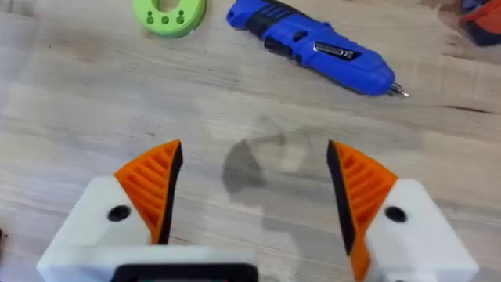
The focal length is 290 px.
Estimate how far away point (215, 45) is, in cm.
36.6
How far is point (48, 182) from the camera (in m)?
0.39
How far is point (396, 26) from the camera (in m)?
0.35
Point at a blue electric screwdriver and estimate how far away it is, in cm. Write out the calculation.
Position in the image: (300, 37)
Edge pixels: (311, 68), (330, 27)
Span in pixels = √((330 − 311)² + (68 − 27)²) = 45 px
Real span ≈ 5.0 cm
Depth = focal length × real span ÷ span in pixels = 290 × 5.0 ÷ 45 = 32.2 cm
